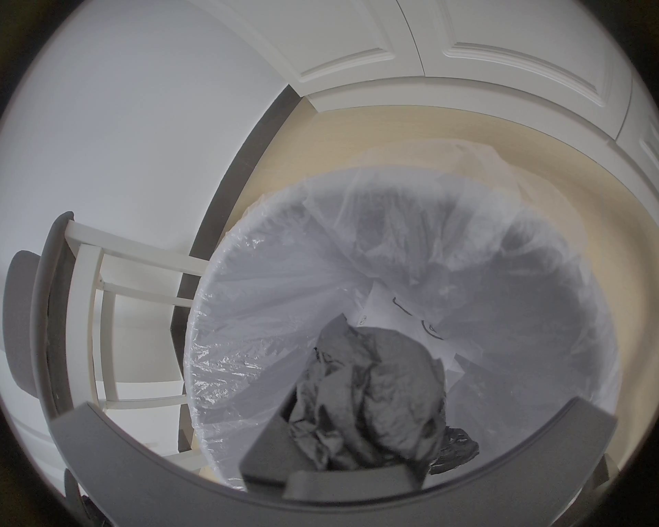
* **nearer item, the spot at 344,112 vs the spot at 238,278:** the spot at 238,278
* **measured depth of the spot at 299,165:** 477 millimetres
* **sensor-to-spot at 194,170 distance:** 481 millimetres
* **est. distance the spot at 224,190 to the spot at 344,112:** 506 millimetres
